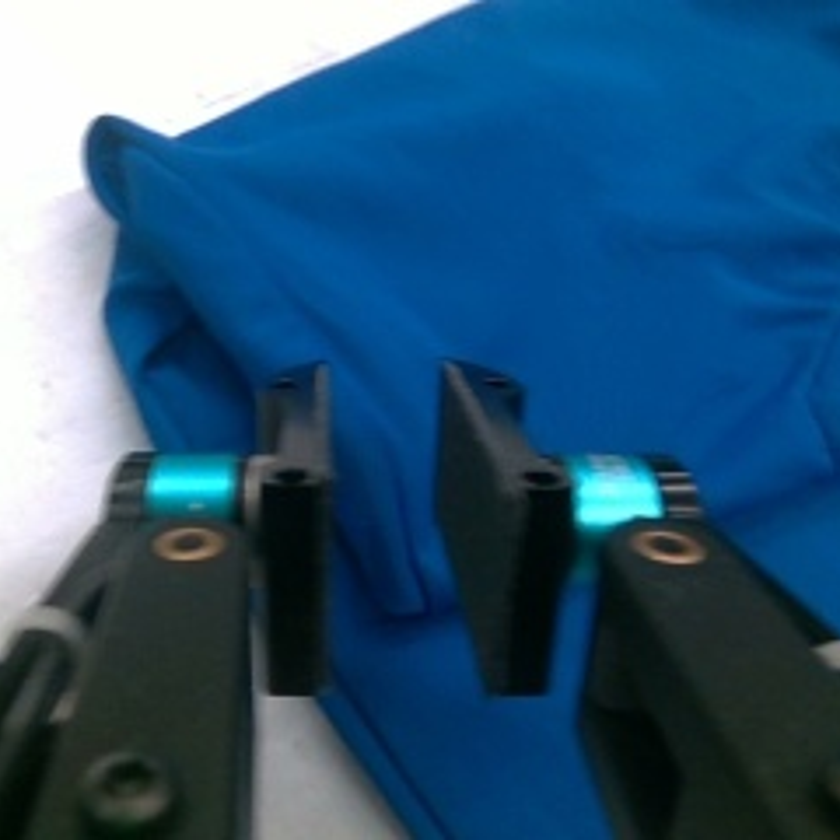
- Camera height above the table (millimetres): 125
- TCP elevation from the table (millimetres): 24
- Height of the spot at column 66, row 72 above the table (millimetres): 0
